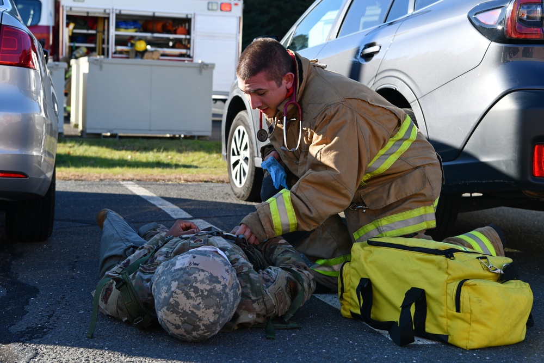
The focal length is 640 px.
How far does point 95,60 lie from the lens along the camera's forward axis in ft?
36.6

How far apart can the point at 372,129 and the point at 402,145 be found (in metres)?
0.23

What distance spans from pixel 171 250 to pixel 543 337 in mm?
1649

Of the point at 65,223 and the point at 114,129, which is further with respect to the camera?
the point at 114,129

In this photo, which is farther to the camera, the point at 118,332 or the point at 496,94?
the point at 496,94

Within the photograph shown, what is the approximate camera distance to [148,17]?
14766 mm

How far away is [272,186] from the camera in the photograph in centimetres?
371

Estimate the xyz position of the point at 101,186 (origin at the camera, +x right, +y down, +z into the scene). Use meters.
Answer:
(-1.81, 0.06, 6.76)

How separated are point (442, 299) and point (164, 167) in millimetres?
6570

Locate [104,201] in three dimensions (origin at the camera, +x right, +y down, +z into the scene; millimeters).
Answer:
(-1522, 183, 5805)

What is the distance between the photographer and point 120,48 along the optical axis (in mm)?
14672

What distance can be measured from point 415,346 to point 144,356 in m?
1.08

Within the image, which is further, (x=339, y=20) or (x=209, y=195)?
(x=209, y=195)

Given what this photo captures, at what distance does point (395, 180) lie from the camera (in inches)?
123

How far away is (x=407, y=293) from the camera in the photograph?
102 inches

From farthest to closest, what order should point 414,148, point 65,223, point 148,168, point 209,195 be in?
point 148,168 → point 209,195 → point 65,223 → point 414,148

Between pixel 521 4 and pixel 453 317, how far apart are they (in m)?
1.68

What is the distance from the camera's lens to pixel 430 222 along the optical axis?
10.3 ft

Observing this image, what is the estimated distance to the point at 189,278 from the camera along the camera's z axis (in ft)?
7.73

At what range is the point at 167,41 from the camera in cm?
1522

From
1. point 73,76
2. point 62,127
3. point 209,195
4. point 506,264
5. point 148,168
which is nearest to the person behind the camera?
point 506,264

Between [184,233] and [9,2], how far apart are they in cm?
204

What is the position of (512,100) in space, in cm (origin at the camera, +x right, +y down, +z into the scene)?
(120, -40, 318)
